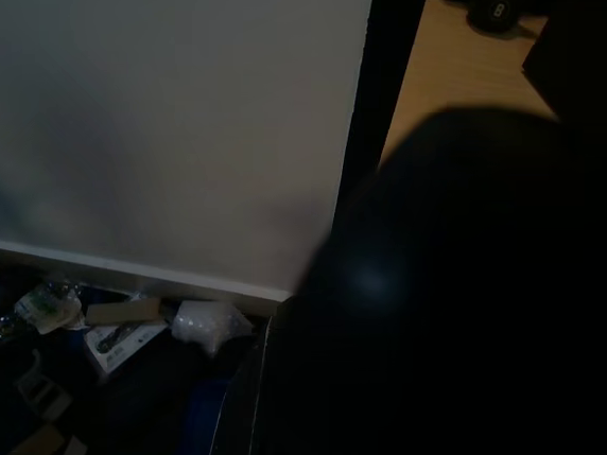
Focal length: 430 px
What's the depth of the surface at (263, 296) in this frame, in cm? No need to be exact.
64 cm

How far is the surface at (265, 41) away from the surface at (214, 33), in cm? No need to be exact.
4 cm

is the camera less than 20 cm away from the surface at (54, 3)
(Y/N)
N

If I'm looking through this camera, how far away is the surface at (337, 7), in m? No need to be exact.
0.28 m

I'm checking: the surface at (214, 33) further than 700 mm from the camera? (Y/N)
N

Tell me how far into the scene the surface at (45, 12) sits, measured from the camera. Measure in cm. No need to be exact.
32 cm

